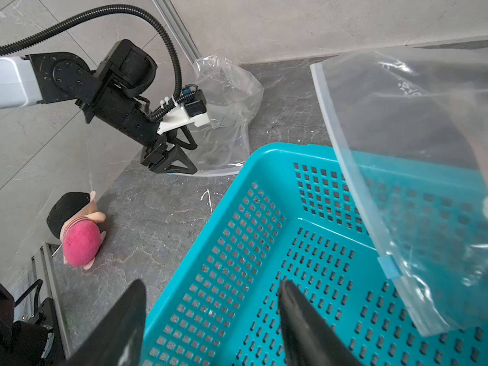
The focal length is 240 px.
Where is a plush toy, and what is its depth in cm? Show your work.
Location: (73, 217)
Edges: (65, 194), (93, 262)
Span in the image = sqrt((93 - 65)^2 + (262 - 194)^2) = 74 px
Actual span ≈ 17.2 cm
Distance = focal length * actual span / span in the image = 240 * 17.2 / 74 = 55.8 cm
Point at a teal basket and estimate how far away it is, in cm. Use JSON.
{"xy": [268, 237], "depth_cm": 30.5}
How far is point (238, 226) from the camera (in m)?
0.277
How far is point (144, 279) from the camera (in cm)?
40.8
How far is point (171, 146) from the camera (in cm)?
42.9
